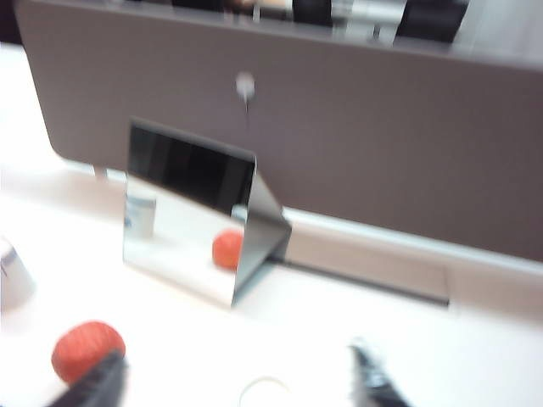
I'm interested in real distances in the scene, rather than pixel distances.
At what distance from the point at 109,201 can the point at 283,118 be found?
14.87 inches

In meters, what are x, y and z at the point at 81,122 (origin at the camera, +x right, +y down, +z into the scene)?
(-0.370, -0.152, 0.739)

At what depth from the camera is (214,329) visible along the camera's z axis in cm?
52.0

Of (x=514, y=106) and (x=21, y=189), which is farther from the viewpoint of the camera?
(x=21, y=189)

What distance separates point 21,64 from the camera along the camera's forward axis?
140.4 centimetres

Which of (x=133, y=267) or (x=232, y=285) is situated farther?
(x=133, y=267)

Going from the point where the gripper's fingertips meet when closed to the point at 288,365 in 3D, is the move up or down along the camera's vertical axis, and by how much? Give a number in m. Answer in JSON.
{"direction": "down", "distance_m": 0.167}

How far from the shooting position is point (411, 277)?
637 mm

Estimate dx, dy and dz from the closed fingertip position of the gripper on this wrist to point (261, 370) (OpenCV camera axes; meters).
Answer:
(-0.009, 0.170, 0.379)

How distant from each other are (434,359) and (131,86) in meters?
0.632

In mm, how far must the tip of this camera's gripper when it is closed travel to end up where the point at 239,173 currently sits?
400

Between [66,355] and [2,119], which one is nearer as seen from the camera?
[66,355]

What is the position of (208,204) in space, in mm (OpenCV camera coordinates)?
(-92, 3, 520)

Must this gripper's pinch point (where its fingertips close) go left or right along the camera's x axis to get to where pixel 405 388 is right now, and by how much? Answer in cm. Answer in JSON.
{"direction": "right", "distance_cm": 16.6}

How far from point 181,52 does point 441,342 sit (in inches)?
22.68

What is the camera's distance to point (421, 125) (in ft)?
1.892

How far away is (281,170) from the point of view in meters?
0.683

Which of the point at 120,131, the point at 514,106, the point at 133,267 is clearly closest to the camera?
the point at 514,106

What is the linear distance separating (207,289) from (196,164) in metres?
0.182

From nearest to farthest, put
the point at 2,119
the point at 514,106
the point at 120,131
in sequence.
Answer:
the point at 514,106 < the point at 120,131 < the point at 2,119

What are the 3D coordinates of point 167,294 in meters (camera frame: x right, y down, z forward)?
(-0.159, 0.135, 0.565)

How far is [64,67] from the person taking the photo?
26.82 inches

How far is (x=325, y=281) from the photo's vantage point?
0.613 meters

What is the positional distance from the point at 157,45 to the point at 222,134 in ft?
0.563

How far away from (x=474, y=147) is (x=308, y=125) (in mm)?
251

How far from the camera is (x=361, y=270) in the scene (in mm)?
641

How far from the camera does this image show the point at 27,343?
1.575ft
